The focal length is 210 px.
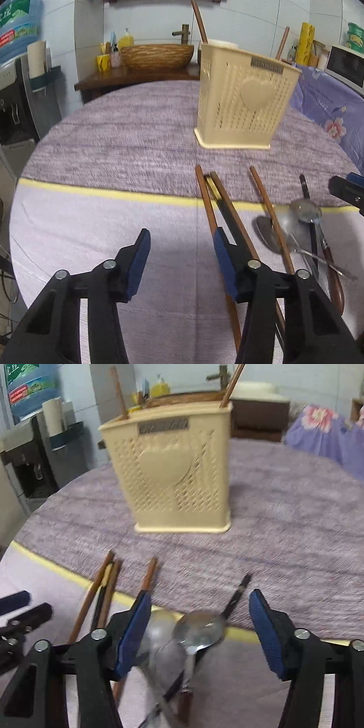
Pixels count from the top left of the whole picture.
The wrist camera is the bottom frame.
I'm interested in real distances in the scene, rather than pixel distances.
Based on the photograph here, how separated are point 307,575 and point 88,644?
0.219m

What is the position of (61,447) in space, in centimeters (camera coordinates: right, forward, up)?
(-54.7, 73.9, 42.7)

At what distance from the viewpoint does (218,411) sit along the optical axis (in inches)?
6.25

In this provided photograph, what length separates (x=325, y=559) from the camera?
20.8cm

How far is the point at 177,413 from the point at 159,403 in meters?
0.688

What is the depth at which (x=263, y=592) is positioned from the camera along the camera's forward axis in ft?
0.651

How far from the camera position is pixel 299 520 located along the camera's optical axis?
0.861 feet

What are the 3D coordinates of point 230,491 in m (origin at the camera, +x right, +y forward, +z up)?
(0.082, 0.340, 0.093)

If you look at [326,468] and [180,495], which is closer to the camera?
[180,495]

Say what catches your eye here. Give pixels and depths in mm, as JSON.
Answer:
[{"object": "holder", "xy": [179, 471], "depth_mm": 216}]

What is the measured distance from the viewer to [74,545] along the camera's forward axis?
300mm

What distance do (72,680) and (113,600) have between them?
0.336 ft

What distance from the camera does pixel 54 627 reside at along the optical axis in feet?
0.656

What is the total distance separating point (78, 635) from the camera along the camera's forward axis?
190 millimetres

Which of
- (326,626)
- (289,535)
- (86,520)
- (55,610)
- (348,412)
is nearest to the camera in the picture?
(326,626)

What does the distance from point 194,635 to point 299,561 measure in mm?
149

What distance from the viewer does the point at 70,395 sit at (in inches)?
28.84

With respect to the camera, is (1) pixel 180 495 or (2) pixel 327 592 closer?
(2) pixel 327 592
